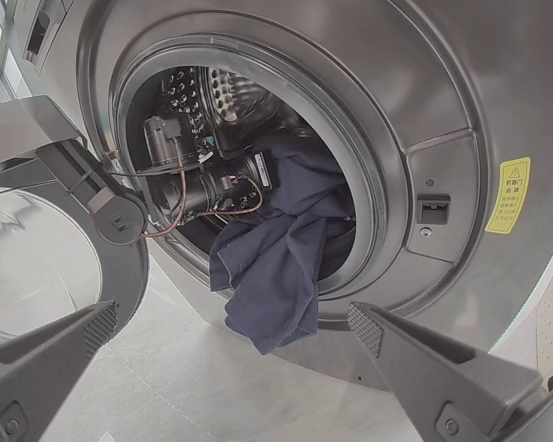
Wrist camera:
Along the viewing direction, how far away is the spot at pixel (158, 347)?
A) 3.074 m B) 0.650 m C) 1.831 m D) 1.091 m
B) 0.650 m
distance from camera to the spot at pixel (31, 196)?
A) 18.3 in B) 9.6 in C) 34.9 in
B) 9.6 in
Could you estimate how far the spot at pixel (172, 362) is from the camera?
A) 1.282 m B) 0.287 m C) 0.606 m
C) 0.606 m
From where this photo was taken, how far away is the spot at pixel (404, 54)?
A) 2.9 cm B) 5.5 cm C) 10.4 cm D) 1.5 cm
C) 10.4 cm
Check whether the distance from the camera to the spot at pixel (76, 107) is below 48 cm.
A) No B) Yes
B) Yes
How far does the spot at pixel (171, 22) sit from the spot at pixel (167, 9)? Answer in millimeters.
10 mm
